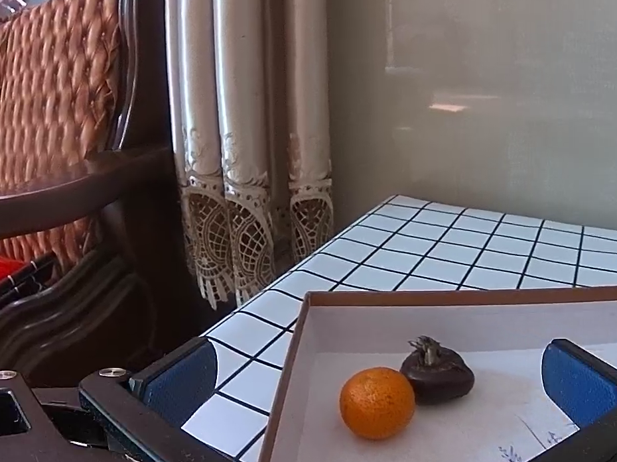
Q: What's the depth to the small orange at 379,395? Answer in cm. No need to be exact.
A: 24cm
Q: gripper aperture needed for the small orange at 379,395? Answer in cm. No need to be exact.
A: 4cm
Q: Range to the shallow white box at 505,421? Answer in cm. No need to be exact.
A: 26cm
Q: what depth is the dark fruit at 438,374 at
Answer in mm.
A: 269mm
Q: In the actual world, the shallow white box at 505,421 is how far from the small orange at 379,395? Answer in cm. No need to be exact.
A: 8cm
